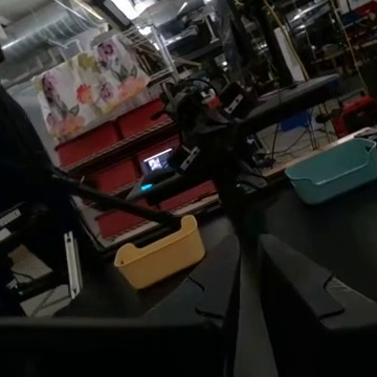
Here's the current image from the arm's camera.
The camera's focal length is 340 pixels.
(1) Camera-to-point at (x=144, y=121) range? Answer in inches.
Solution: 105 inches
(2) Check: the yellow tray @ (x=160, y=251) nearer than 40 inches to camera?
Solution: yes
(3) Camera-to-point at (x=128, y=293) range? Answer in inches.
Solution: 24 inches
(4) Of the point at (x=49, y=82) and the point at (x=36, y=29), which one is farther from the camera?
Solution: the point at (x=36, y=29)
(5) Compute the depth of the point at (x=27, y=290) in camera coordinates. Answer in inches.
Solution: 34 inches
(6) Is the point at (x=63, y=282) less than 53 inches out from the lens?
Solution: yes
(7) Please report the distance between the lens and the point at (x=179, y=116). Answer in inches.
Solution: 24 inches
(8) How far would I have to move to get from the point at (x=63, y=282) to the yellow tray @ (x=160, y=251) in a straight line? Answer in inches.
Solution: 15 inches
